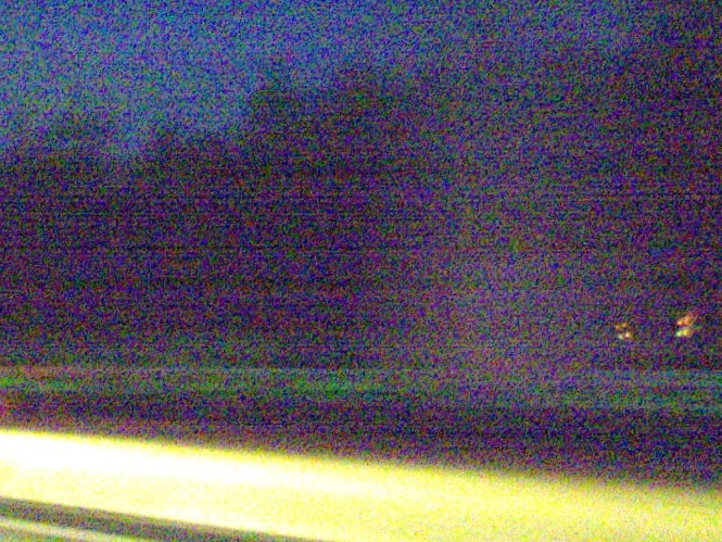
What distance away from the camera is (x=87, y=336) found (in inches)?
1841

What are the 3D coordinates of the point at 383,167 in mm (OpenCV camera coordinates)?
(744, -3784, 41650)

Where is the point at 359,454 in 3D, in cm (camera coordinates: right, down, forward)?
(-2, 138, 836)

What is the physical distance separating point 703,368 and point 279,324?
16.6m

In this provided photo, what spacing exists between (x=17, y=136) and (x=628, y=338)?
1383 inches

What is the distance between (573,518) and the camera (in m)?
7.29

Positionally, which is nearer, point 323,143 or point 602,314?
point 602,314

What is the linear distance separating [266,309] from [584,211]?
527 inches

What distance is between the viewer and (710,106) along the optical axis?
1246 inches

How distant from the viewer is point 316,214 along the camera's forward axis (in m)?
38.1

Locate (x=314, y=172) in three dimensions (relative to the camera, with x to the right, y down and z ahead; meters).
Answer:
(-1.69, -3.26, 37.50)

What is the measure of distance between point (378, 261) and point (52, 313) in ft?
63.2

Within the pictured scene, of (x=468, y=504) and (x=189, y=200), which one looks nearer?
(x=468, y=504)

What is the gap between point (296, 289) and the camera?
40406mm

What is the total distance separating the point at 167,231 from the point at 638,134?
2013 centimetres

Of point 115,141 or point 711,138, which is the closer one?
point 711,138

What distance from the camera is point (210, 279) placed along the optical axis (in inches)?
1622

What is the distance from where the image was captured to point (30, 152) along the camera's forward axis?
5483 cm

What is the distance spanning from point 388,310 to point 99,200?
54.8 feet

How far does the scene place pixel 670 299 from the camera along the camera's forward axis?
108 feet

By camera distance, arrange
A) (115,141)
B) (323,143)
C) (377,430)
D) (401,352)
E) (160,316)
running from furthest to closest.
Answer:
(115,141), (160,316), (323,143), (401,352), (377,430)

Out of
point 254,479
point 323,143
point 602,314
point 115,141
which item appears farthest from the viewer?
point 115,141

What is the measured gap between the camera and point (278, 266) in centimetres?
3809
